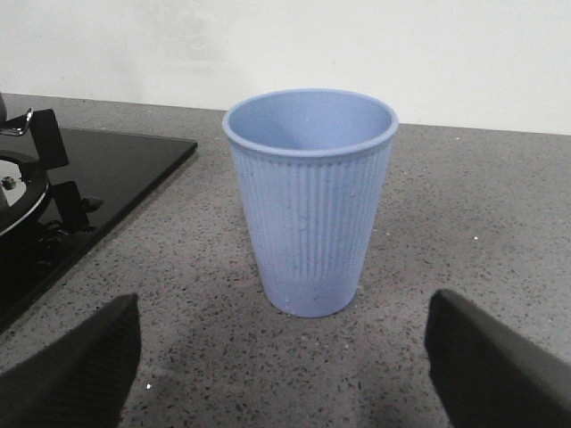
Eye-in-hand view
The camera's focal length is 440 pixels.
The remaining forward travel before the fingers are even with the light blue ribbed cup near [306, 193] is 7 centimetres.
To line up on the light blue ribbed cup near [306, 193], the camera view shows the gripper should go up.
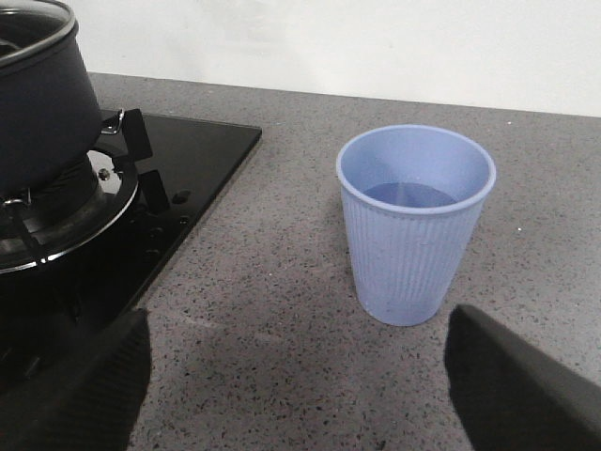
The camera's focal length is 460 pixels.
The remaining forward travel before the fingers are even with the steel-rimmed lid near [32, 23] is 29 centimetres.
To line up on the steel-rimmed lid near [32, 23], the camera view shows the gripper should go up.
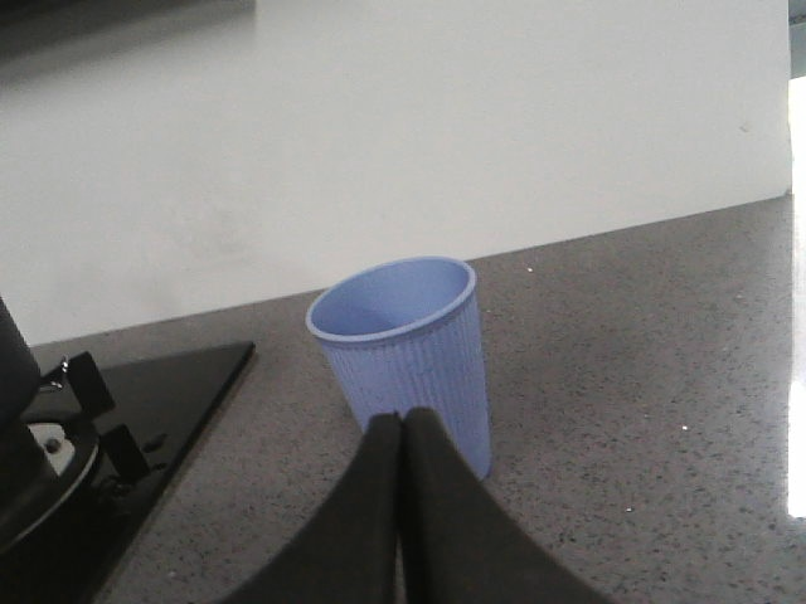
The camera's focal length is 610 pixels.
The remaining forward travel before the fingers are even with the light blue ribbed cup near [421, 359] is 13 centimetres.
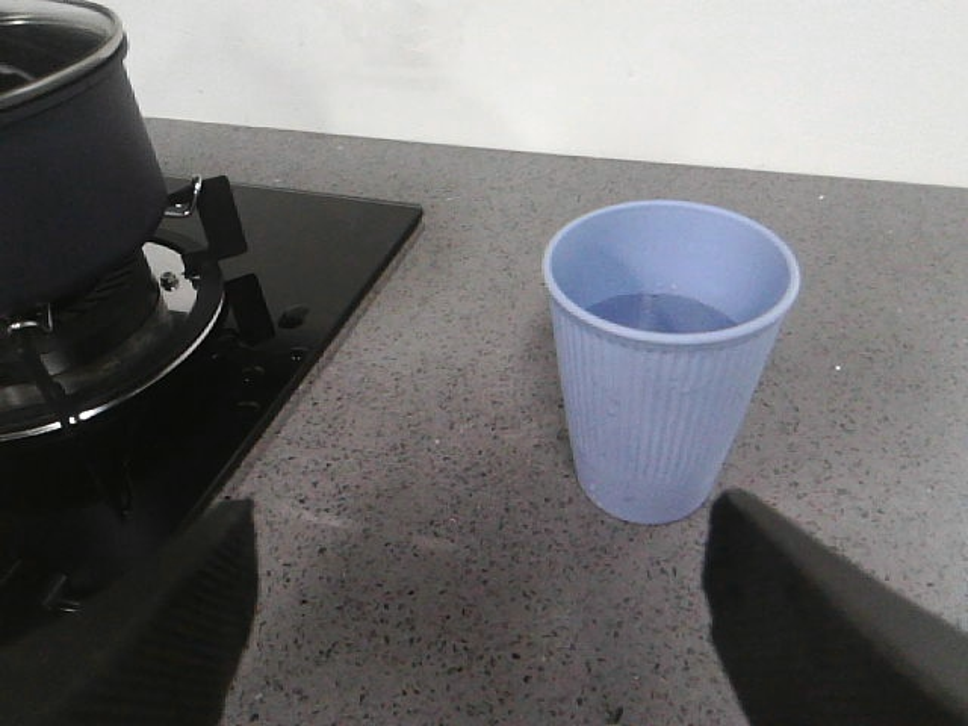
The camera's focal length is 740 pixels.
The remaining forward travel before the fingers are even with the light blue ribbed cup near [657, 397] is 11 centimetres.
